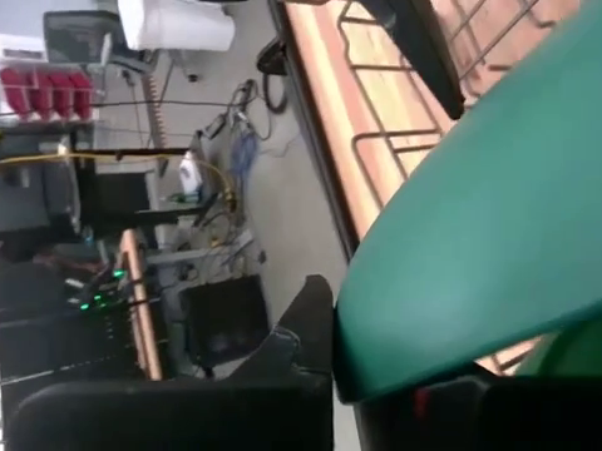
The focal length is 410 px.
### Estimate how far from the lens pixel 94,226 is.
2.74 m.

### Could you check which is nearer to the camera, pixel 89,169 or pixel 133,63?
Pixel 89,169.

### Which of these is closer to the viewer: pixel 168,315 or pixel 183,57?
Pixel 168,315.

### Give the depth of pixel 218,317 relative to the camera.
2.59 m.

